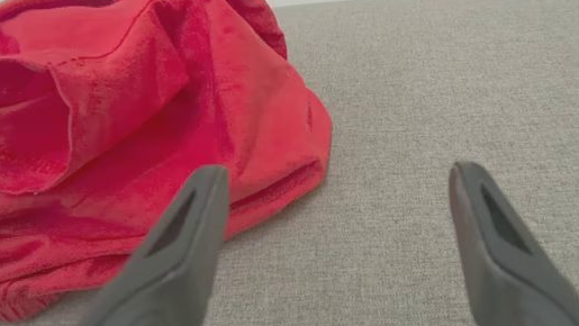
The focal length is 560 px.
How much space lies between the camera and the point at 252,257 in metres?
0.238

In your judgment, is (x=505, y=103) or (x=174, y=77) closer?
(x=174, y=77)

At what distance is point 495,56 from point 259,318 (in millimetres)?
225

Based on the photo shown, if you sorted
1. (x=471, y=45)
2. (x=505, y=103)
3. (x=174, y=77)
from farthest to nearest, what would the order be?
(x=471, y=45) → (x=505, y=103) → (x=174, y=77)

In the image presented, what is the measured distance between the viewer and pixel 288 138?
0.242 meters

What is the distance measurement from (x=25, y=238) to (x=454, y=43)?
0.905 feet

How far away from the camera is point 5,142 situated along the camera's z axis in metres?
0.210

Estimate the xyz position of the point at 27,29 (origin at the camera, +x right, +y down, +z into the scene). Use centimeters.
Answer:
(-10.1, -5.2, 22.7)

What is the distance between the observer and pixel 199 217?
0.320ft

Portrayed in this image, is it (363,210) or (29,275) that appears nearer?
(29,275)

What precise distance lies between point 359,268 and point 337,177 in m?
0.056

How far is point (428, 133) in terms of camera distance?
0.281m

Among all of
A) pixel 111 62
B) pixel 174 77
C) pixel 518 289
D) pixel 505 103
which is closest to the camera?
pixel 518 289

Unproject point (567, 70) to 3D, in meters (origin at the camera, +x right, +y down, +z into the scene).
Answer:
(0.167, -0.056, 0.312)

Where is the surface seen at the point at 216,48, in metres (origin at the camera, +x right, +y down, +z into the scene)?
(-0.030, -0.048, 0.234)

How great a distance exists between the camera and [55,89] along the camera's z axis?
0.197m

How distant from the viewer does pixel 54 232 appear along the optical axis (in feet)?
0.725

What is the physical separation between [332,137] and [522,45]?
15.4cm

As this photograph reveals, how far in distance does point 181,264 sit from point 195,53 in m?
0.165

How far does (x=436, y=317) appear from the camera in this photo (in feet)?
0.659

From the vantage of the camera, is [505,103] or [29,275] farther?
[505,103]

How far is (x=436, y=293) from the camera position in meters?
0.208

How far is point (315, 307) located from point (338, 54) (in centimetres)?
20.1
